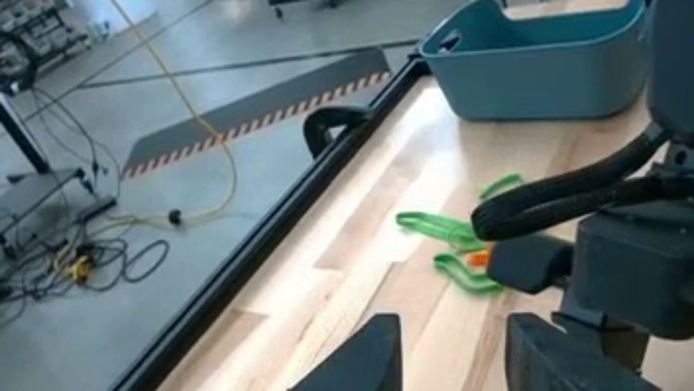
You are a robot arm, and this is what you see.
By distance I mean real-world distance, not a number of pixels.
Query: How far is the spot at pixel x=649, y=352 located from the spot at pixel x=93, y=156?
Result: Close to 359.8 cm.
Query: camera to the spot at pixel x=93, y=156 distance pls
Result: The camera is 357.7 cm from the spot at pixel x=93, y=156.
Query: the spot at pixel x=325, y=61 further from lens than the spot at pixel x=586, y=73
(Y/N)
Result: Y
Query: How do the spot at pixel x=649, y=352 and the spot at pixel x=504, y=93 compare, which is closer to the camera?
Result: The spot at pixel x=649, y=352.
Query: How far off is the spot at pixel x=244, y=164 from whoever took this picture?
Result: Its depth is about 293.7 cm.
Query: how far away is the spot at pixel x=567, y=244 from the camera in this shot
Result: Roughly 29.7 cm from the viewpoint.
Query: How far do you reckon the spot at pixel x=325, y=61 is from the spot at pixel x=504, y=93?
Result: Around 321.6 cm.
